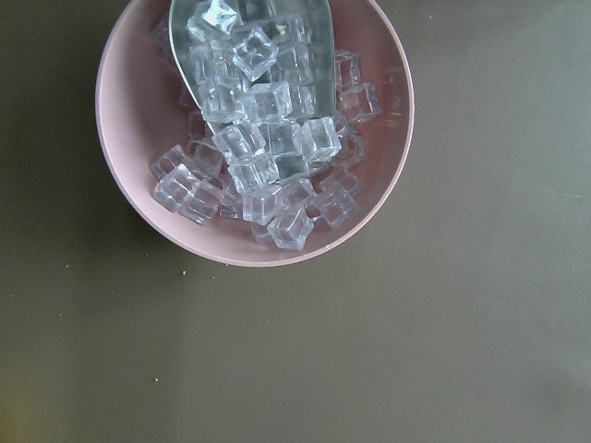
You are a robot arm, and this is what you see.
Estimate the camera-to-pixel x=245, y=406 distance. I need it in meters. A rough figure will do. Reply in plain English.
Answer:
Pixel x=245, y=406 lies at roughly 0.39m from the camera.
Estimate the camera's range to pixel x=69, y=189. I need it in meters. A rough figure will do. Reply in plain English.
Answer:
The z-distance from the camera to pixel x=69, y=189 is 0.36m.
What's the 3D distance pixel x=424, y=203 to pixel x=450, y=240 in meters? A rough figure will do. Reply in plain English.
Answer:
Between pixel x=424, y=203 and pixel x=450, y=240, the distance is 0.04m.
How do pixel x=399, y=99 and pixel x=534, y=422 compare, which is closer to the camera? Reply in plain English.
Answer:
When pixel x=399, y=99 and pixel x=534, y=422 are compared by distance to the camera, the closer is pixel x=399, y=99.
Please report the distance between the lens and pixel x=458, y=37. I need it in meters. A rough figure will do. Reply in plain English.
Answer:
Pixel x=458, y=37 appears at a camera distance of 0.37m.
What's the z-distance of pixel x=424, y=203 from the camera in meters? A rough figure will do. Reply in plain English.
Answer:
Seen from the camera, pixel x=424, y=203 lies at a depth of 0.38m.
